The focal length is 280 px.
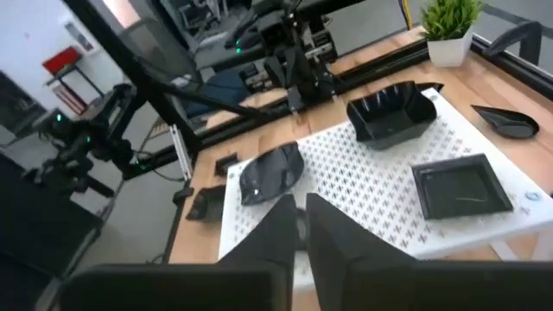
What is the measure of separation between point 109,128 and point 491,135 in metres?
0.918

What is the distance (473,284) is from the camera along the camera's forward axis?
3.4 cm

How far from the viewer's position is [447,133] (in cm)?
31.1

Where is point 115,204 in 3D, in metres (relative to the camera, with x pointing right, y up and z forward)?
(-1.435, -0.431, 2.498)

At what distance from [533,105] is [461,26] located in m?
0.198

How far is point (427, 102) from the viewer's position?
0.308 meters

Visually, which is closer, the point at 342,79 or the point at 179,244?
the point at 179,244

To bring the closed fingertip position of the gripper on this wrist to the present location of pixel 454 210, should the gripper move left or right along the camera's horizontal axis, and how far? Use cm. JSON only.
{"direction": "right", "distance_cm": 14.1}

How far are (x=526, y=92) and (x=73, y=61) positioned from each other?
5.622 meters

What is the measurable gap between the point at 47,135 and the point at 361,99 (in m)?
0.732

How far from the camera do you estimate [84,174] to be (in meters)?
0.690

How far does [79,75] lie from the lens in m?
4.591

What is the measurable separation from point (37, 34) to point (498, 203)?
18.980ft

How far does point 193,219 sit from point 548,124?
61.6 centimetres

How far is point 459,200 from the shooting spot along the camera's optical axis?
238mm

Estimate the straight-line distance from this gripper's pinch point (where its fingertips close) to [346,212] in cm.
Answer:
20.3

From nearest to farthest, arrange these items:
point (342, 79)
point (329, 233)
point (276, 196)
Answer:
point (329, 233) < point (276, 196) < point (342, 79)

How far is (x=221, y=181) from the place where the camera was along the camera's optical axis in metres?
0.655

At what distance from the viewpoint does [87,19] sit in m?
0.583

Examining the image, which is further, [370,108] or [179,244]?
[179,244]

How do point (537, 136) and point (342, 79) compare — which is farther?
point (342, 79)

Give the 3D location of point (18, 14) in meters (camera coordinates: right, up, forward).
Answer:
(-3.706, 2.054, 4.019)

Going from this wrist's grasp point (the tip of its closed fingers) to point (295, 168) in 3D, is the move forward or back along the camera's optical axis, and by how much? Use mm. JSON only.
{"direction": "forward", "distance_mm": 232}

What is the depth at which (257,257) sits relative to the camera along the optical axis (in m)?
0.059

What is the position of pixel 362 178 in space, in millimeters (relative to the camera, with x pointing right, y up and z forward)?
(100, -25, 319)

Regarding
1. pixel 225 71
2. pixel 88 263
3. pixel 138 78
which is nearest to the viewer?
pixel 138 78

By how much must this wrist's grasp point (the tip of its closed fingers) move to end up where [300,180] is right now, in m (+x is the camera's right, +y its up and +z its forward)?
(0.022, -0.012, 0.251)
